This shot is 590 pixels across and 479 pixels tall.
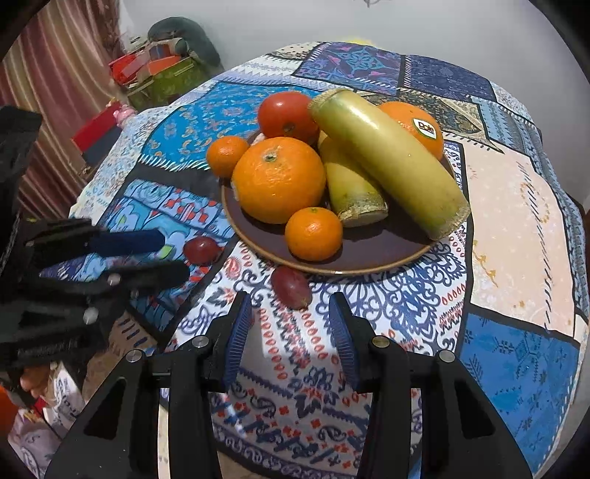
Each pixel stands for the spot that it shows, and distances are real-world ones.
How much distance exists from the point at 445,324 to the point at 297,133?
165 mm

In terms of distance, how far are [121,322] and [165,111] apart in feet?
1.076

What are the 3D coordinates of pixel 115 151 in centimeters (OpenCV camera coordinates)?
(-29.0, -15.5, 27.6)

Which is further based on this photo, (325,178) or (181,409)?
(325,178)

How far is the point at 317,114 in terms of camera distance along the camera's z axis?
0.123 meters

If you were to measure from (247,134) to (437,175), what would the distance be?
7.75 inches

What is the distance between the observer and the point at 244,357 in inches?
4.52

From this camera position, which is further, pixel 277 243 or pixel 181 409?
pixel 277 243

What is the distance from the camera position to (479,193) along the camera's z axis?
0.510 feet

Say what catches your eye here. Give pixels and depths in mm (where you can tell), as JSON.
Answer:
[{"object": "patchwork tablecloth", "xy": [516, 221]}, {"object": "striped curtain", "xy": [55, 73]}, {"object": "red tomato-like fruit", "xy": [288, 114], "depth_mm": 146}, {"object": "brown plate", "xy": [369, 263], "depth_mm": 125}]

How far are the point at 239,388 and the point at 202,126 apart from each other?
0.981ft

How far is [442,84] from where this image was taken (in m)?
0.294

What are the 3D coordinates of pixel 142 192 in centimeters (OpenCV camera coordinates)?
(-16.5, -5.9, 21.5)

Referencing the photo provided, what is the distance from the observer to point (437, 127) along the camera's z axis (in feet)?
0.416

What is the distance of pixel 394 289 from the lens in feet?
0.416

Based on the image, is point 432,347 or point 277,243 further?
point 277,243

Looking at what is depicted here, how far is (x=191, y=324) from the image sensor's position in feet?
0.425

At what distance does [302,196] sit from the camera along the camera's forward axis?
0.446 feet
